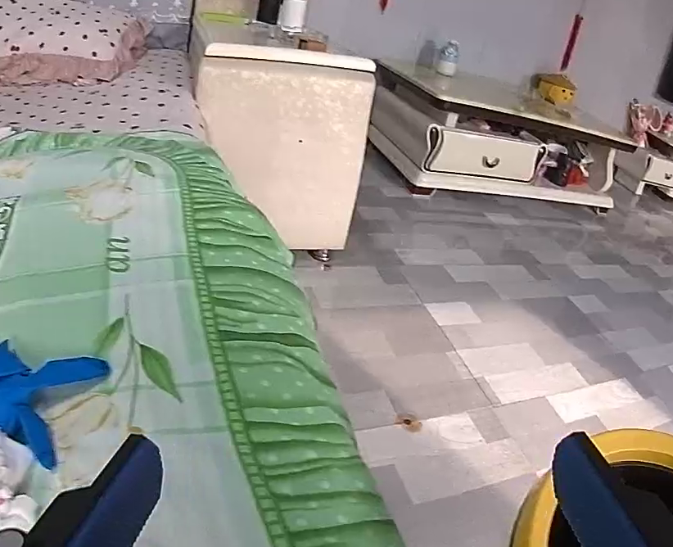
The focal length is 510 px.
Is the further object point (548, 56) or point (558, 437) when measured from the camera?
point (548, 56)

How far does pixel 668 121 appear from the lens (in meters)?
3.142

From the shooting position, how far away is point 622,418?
114.6cm

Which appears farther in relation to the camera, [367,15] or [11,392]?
[367,15]

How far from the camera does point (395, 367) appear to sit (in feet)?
3.881

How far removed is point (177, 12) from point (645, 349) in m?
2.053

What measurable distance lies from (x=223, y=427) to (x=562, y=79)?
2.934 meters

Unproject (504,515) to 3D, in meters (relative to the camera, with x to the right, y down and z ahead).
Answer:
(0.324, 0.468, 0.858)

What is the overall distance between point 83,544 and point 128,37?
5.651ft

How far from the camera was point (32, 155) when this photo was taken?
2.126 ft

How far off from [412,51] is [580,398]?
192.5 cm

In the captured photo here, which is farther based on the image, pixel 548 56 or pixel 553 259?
pixel 548 56

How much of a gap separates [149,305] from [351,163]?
3.312 ft

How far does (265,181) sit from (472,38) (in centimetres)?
178.9

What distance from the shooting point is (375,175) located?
2.210 meters

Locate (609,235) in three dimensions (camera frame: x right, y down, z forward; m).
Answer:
(1.379, -0.206, 2.285)

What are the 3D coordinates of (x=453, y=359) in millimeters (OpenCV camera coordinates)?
(296, 218, 1242)

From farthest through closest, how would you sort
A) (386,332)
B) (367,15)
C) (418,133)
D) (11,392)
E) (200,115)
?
(367,15), (418,133), (386,332), (200,115), (11,392)

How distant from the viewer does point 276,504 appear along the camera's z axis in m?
0.287

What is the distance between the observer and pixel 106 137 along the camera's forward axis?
2.707 feet

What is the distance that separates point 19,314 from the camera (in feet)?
1.266

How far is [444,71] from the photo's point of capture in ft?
7.595

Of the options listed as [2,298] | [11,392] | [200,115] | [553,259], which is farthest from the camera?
[553,259]
